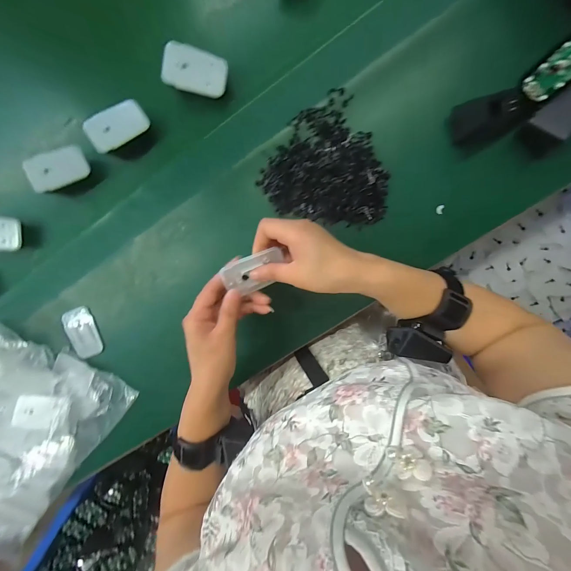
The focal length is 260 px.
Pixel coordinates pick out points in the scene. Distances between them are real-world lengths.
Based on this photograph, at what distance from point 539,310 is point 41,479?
3.072 ft

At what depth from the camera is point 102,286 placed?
1.258 ft

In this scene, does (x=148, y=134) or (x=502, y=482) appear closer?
(x=502, y=482)

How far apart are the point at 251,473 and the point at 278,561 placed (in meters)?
0.072

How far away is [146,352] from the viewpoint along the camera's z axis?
41.6cm

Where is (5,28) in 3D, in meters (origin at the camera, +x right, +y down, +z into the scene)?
(-0.471, -0.433, 0.447)

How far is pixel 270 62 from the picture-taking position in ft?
1.180

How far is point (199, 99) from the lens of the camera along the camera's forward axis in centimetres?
34.1

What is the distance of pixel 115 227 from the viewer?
0.355 metres

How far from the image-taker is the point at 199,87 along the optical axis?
308 millimetres

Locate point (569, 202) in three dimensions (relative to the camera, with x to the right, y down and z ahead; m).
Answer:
(0.565, -0.165, 0.527)

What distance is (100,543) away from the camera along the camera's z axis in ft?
1.723

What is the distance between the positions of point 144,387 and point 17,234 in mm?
280

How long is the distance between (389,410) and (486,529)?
0.233 feet

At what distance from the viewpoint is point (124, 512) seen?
0.533m

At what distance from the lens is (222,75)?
30.9 centimetres

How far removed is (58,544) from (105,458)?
0.326 meters

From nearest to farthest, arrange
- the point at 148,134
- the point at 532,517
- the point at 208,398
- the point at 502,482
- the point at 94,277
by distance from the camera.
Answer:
the point at 532,517
the point at 502,482
the point at 208,398
the point at 148,134
the point at 94,277

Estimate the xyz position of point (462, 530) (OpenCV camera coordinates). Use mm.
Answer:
(90, 125, 135)

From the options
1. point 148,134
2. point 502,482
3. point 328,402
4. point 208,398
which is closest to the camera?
point 502,482

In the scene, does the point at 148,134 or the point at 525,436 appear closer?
the point at 525,436

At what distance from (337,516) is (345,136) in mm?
360

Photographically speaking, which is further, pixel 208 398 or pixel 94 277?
pixel 94 277
